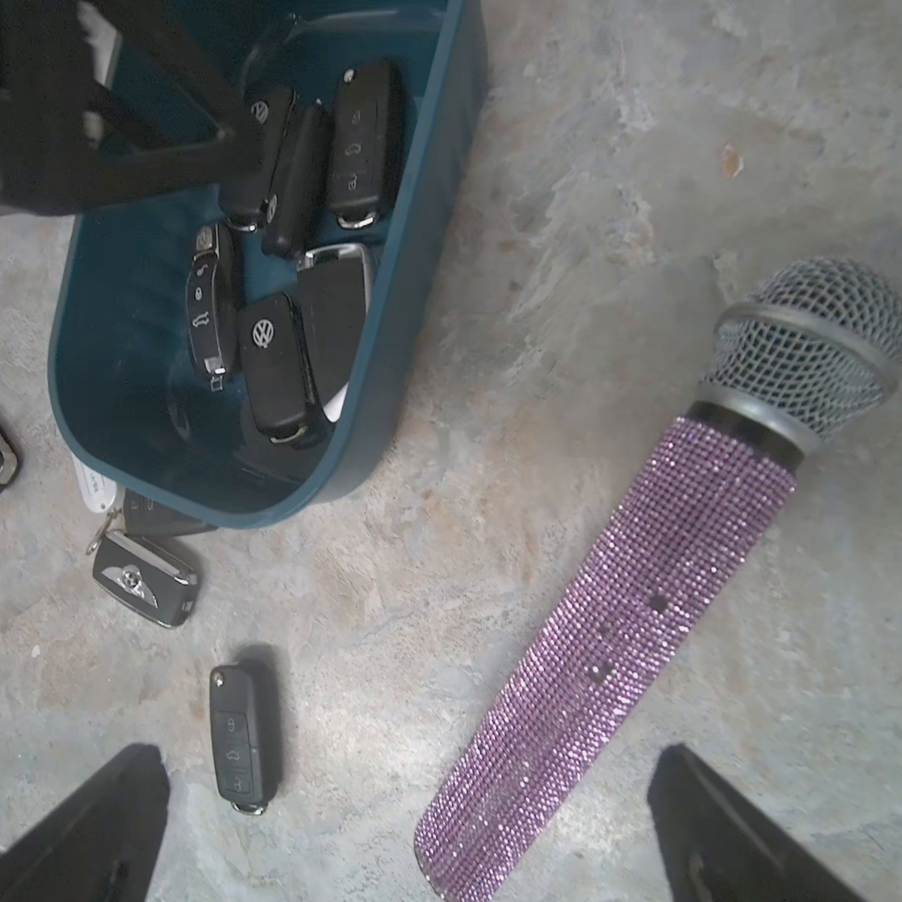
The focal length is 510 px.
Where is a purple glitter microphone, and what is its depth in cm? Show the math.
Location: (639, 609)
Edges: (414, 846), (873, 272)
Size in pixels = √((873 - 414)² + (846 - 272)²) = 735 px
Actual size ≈ 23.7 cm
Depth = focal length · actual size / size in pixels = 510 · 23.7 / 735 = 16.4 cm
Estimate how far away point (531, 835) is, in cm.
18.6
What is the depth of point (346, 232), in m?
0.256
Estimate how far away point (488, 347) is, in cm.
22.8
